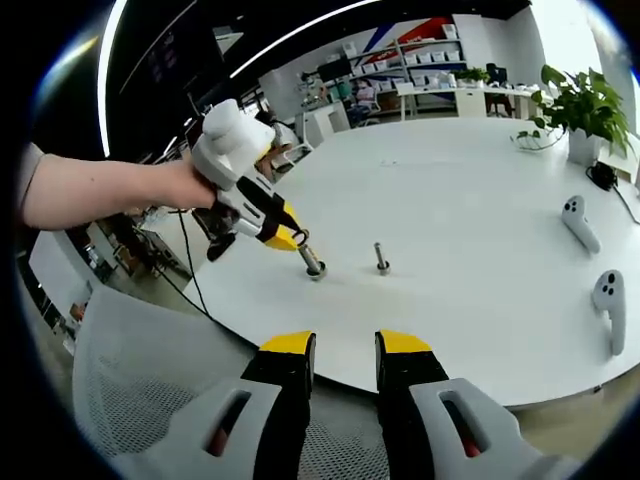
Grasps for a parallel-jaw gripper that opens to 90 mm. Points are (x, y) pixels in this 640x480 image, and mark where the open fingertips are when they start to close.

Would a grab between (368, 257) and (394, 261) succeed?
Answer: Yes

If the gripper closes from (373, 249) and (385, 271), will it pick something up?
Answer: Yes

